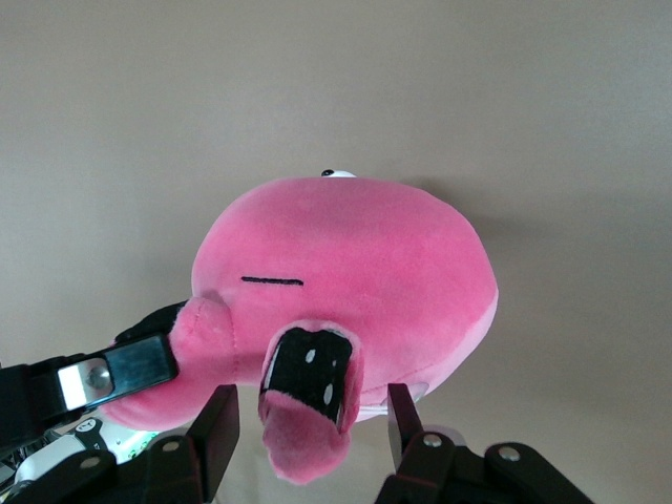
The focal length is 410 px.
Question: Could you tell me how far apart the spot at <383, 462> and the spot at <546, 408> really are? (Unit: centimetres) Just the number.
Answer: 28.5

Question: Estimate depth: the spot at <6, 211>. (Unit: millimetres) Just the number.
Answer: 1058

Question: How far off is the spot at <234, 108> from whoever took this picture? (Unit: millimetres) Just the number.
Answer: 647

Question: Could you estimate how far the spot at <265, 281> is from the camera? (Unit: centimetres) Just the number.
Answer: 18.6

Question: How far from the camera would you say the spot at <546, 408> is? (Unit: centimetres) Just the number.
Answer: 53.6

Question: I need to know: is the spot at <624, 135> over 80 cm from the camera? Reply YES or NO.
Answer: NO

